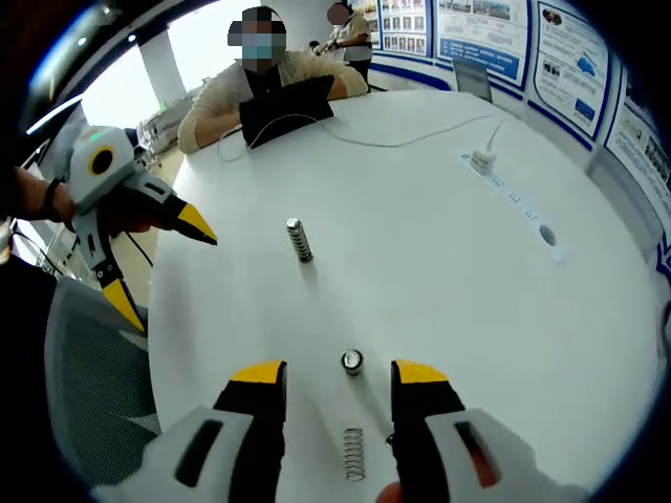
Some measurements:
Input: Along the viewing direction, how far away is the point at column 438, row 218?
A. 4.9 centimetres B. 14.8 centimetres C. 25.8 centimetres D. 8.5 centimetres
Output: C
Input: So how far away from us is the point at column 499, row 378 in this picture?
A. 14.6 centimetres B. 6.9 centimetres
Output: A
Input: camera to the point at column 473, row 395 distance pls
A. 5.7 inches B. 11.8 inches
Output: A
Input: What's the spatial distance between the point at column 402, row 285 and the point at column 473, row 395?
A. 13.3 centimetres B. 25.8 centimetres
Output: A
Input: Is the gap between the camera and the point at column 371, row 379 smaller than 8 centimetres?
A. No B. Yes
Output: A
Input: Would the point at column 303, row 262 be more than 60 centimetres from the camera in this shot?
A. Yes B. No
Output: B
